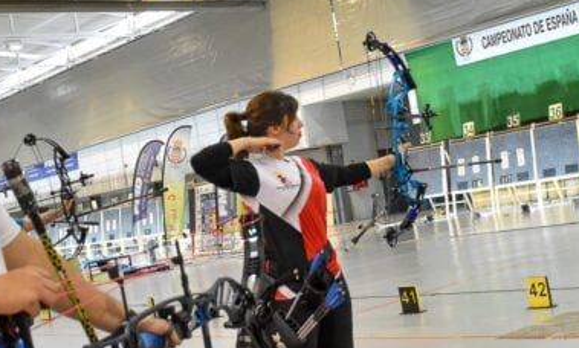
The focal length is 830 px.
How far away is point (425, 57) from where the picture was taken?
44.7 feet

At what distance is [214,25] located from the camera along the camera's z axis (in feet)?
55.3

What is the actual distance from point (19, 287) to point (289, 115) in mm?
1659

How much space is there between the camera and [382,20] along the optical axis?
13.7 m

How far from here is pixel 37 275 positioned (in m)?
1.13

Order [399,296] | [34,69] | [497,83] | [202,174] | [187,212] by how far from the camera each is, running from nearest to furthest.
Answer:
1. [202,174]
2. [399,296]
3. [497,83]
4. [187,212]
5. [34,69]

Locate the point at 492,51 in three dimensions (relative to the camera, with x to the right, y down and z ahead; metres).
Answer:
(3.19, -1.93, 12.81)

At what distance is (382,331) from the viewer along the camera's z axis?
545 cm

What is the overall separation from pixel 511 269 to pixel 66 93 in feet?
52.6

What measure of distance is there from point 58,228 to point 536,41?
39.1ft

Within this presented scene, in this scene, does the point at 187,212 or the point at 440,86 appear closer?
the point at 440,86

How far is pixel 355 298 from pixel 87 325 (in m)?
5.91

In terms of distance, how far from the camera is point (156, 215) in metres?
18.8

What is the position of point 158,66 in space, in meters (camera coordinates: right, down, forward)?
(-2.79, -2.31, 18.13)

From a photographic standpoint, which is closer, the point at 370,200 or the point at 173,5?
the point at 173,5

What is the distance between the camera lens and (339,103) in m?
16.7

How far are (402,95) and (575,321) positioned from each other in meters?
3.42

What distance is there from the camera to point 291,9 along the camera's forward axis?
1527 centimetres

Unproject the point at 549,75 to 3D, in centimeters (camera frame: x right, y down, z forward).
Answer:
(400, -152, 1250)

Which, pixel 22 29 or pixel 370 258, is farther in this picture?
pixel 22 29

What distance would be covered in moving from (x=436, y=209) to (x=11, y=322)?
14.8 m

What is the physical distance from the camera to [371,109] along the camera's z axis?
16.9m

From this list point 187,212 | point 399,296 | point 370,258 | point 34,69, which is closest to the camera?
point 399,296
